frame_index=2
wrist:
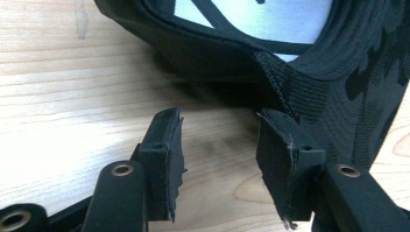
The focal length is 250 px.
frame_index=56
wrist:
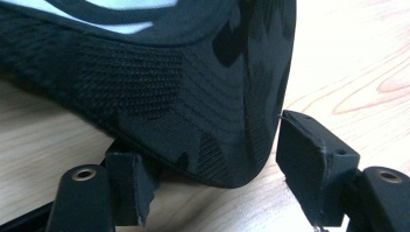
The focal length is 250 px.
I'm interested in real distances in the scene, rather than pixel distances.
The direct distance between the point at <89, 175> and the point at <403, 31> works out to 0.28 m.
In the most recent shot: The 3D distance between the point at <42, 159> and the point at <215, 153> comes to 0.08 m.
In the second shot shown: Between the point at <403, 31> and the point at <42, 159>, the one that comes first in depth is the point at <42, 159>.
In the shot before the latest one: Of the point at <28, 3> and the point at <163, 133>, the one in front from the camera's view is the point at <163, 133>.
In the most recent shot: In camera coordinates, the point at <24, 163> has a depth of 0.11 m.
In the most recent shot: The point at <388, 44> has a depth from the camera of 0.22 m.
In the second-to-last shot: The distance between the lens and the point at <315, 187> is 0.08 m.
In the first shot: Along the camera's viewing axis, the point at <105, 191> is 0.06 m out.
